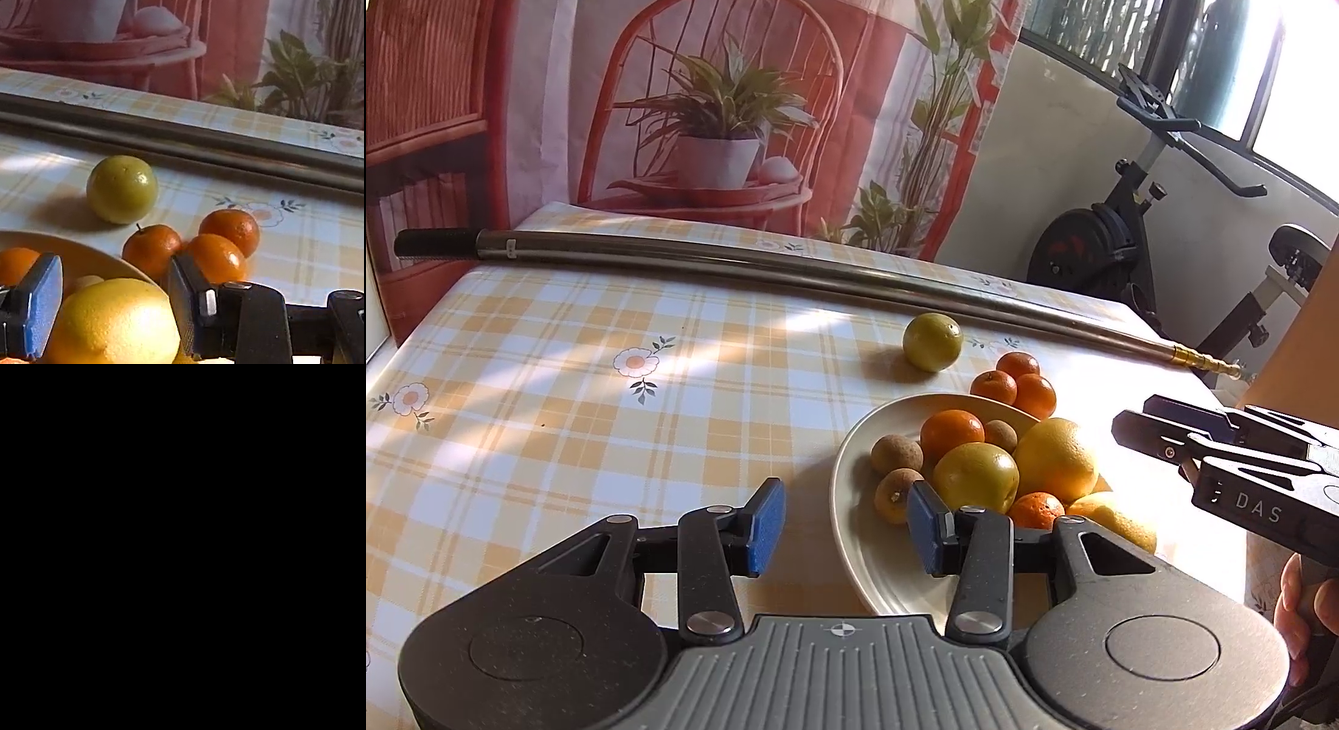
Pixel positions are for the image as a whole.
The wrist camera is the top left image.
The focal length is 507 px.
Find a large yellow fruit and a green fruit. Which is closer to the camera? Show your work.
Large yellow fruit: at (114, 336), depth ~ 19.0 cm
Green fruit: at (121, 188), depth ~ 32.4 cm
Compare the depths: 19.0 < 32.4
Closer to the camera: large yellow fruit
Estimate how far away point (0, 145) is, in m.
0.43
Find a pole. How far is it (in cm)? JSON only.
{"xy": [207, 145], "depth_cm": 40.0}
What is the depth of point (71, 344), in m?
0.19
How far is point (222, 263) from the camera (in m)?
0.27
